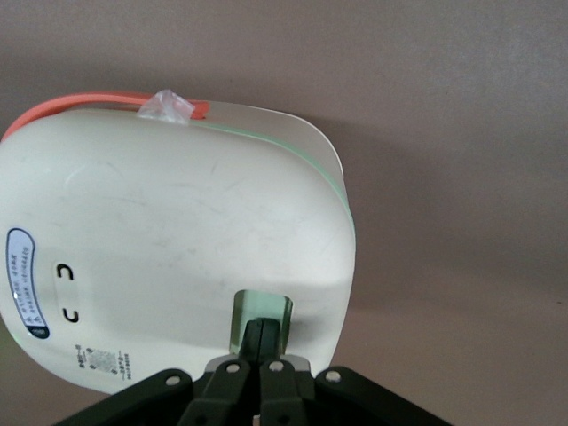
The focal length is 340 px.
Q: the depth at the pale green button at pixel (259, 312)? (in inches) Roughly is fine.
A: about 6 in
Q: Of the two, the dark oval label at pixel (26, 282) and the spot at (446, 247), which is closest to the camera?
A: the dark oval label at pixel (26, 282)
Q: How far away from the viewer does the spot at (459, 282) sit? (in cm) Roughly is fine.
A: about 34 cm
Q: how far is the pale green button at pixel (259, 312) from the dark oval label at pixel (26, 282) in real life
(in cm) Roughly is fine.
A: about 11 cm
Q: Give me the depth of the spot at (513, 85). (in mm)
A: about 268 mm
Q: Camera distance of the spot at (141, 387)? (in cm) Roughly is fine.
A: about 10 cm
